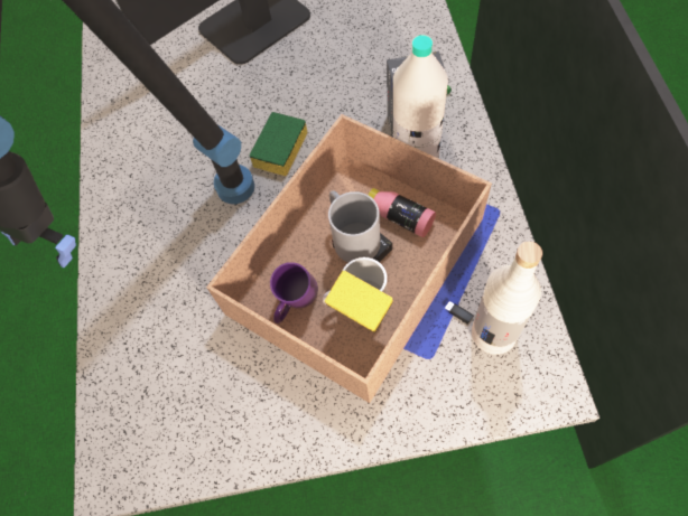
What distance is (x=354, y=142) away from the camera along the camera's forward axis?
115.3 centimetres

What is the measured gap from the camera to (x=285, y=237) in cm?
113.7

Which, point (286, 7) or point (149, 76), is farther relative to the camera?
point (286, 7)

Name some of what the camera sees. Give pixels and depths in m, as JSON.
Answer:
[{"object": "bottle", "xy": [403, 212], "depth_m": 1.088}, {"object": "sponge", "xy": [278, 143], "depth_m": 1.190}, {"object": "mug", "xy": [354, 221], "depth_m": 1.095}]

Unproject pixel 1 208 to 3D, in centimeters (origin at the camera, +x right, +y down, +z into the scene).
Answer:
(-41.8, -6.0, 74.8)

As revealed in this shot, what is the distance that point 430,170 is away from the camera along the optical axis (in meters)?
1.084

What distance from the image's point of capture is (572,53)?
133.0 centimetres

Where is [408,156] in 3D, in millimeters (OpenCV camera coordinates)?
(115, -182, 1087)

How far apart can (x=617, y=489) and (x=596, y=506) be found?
79 millimetres

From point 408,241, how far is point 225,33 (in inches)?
26.15

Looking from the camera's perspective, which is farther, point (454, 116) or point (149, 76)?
point (454, 116)

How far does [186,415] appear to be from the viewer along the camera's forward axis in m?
1.005

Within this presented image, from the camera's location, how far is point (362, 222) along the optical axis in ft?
3.597

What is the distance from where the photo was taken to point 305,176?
3.563ft

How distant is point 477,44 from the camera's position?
78.44 inches

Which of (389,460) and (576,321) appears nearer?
(389,460)

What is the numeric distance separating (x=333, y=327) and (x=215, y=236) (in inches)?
11.52

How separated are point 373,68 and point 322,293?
1.748 feet
